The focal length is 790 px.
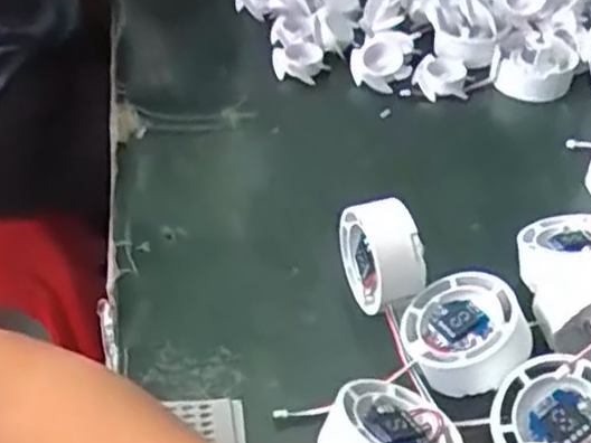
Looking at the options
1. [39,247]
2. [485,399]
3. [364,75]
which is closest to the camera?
[485,399]

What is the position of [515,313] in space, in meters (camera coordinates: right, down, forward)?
(0.097, 0.041, 0.355)

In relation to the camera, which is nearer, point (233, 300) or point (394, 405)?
point (394, 405)

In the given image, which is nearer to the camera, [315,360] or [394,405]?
[394,405]

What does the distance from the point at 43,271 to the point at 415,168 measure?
0.505 metres

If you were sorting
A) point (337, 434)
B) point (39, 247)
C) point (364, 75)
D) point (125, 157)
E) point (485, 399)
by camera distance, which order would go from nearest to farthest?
point (337, 434)
point (485, 399)
point (125, 157)
point (364, 75)
point (39, 247)

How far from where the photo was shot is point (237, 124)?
52.9 centimetres

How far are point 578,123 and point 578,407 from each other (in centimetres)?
28.6

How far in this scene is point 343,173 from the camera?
0.514 meters

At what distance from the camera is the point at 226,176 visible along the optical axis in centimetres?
51.0

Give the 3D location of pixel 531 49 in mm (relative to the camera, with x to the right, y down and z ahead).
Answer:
(160, -117, 550)

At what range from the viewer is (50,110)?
0.630m

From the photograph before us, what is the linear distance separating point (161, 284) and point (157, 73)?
190 millimetres

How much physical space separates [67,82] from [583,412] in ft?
1.480

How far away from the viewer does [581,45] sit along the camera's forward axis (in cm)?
55.9

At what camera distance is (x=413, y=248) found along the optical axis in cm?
37.1

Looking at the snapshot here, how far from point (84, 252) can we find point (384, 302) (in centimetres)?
52.8

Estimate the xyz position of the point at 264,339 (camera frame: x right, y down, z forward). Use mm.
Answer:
(-15, 58, 391)

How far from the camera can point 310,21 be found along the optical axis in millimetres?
588

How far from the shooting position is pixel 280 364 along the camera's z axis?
384 mm

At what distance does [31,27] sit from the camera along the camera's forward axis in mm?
675

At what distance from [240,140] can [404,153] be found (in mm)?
110
